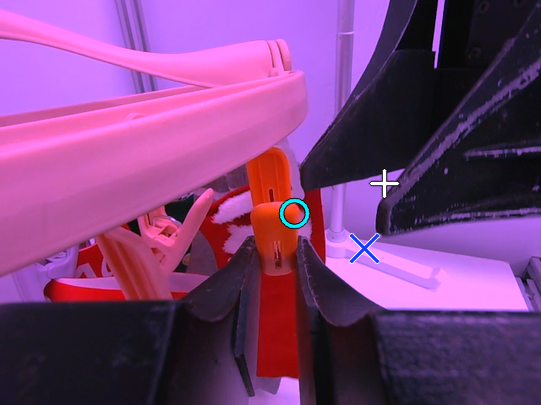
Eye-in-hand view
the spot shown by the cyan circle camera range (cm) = 12.5
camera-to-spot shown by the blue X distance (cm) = 58.4
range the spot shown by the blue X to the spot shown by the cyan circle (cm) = 48.9
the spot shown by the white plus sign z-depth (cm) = 59.4
